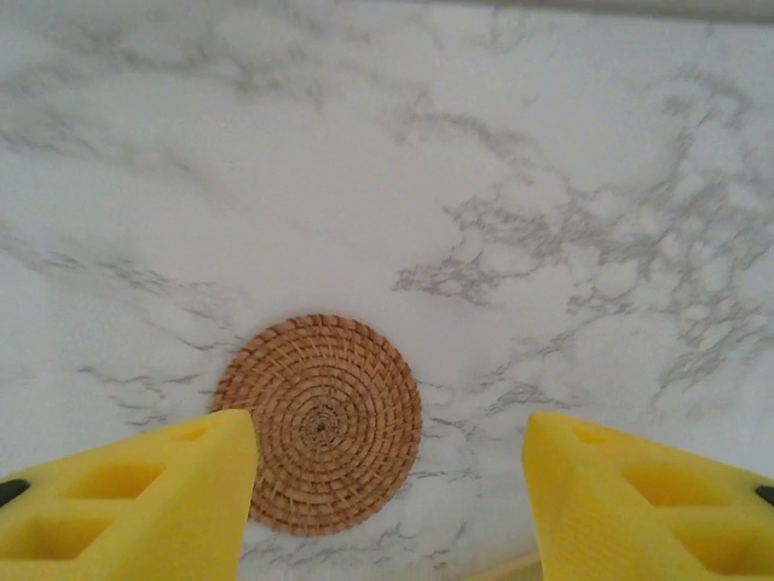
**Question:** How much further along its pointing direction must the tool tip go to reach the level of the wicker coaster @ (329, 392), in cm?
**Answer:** approx. 11.3 centimeters

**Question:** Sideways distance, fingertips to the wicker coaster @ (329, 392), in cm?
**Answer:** 3.1 centimeters to the left

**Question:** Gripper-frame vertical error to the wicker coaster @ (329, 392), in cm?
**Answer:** 9.1 centimeters down

